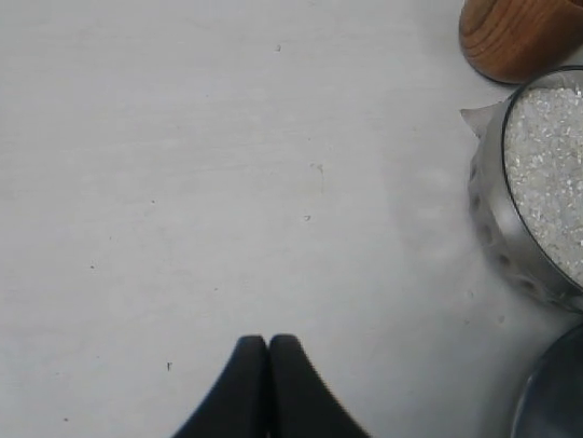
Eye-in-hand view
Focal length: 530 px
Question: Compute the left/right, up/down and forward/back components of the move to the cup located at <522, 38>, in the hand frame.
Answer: 15.8 centimeters right, 6.9 centimeters up and 24.9 centimeters forward

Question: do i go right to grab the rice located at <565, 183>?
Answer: Yep

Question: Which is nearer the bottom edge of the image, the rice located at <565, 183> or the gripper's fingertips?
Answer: The gripper's fingertips

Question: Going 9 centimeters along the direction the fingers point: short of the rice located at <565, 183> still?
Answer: Yep

